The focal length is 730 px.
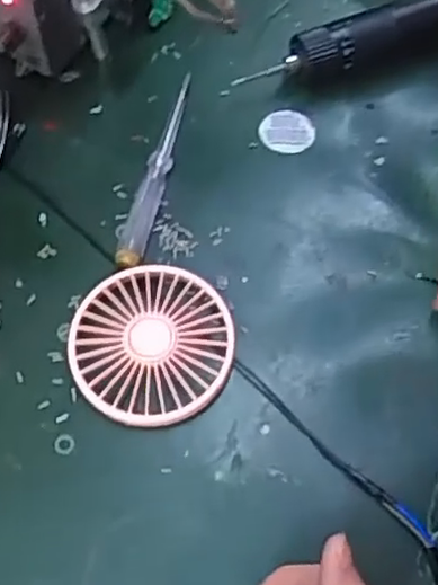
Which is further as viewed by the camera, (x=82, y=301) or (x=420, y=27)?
(x=420, y=27)

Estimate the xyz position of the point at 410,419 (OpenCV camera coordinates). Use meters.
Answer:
(0.101, 0.067, 0.386)

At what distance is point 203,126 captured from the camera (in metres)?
0.468

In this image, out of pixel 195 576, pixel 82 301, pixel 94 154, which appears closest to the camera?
pixel 195 576

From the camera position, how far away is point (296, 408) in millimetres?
390

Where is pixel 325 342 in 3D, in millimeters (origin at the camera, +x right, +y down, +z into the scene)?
(59, 27, 404)

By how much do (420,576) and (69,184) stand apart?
0.968 feet

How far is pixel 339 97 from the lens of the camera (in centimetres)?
47.5

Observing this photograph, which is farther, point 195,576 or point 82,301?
point 82,301

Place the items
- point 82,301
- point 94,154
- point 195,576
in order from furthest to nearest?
point 94,154, point 82,301, point 195,576

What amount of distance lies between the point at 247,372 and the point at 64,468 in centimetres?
10.7

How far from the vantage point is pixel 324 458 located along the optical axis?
379 millimetres

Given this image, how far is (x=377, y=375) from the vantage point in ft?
1.300

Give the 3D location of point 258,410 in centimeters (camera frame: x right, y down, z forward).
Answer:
(2.1, 6.3, 39.0)

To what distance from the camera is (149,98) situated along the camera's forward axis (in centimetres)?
47.6

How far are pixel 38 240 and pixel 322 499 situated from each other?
0.218 metres

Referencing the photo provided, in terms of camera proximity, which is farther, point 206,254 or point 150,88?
point 150,88

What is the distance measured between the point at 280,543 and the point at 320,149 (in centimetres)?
23.7

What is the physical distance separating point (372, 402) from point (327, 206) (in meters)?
0.122

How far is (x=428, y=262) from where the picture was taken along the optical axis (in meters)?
0.425

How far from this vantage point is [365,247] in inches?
16.91

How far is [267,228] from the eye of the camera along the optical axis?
434 mm

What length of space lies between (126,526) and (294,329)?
137 mm
